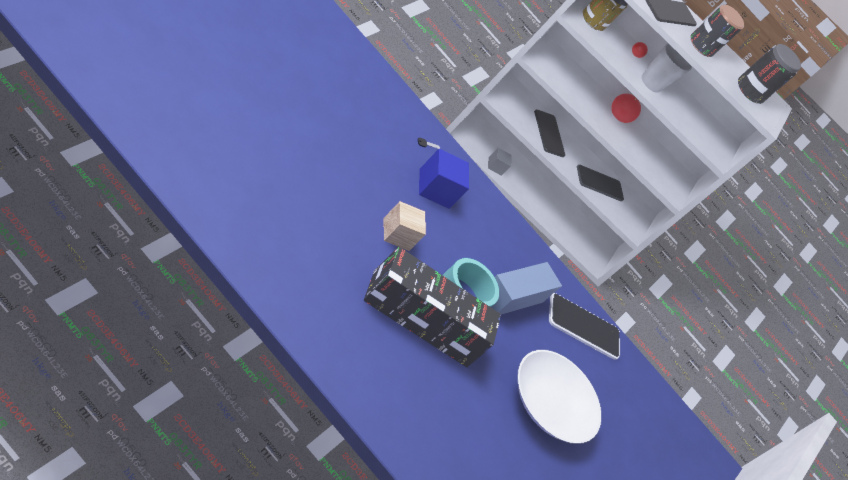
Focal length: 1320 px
<question>I want to know how far the block seen at 404,226 is from the phone seen at 584,326. Measure in m. Roughly is fine. Just the number.</question>
<answer>0.4</answer>
<question>the depth at the cube seen at 444,178? Measure in m. Roughly is fine. Just the number.</question>
<answer>2.2</answer>
<question>Estimate the distance between the camera and the point at 713,229. Measure in m. Roughly is fine. Just the number.</question>
<answer>4.0</answer>
<question>Find the real distance, not the image one, between the box seen at 432,307 and the cube seen at 444,178. Measure in m. Roughly is fine. Just the number.</question>
<answer>0.3</answer>
<question>Report the depth value at the phone seen at 584,326. Measure in m. Roughly is fine. Just the number.</question>
<answer>2.3</answer>
<question>What distance is the block seen at 404,226 from the camera at? Measure in m. Roughly is fine. Just the number.</question>
<answer>2.1</answer>
